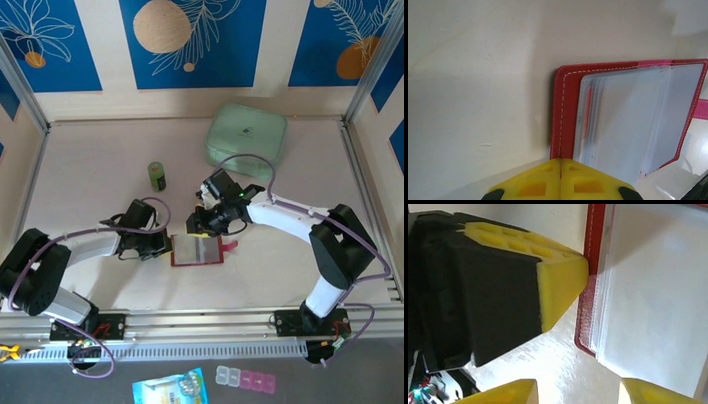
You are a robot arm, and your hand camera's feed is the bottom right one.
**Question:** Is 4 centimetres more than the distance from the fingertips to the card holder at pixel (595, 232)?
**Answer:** no

